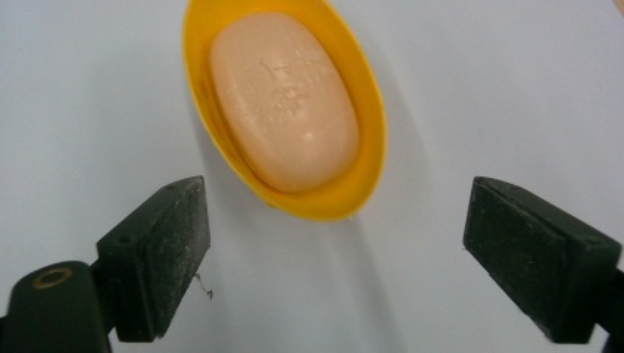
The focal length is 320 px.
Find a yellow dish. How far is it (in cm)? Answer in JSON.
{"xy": [328, 202], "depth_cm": 14.4}
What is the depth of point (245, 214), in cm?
17.9
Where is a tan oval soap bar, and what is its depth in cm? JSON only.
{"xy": [287, 106], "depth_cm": 14.0}
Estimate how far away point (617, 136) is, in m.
0.20
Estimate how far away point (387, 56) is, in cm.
20.3
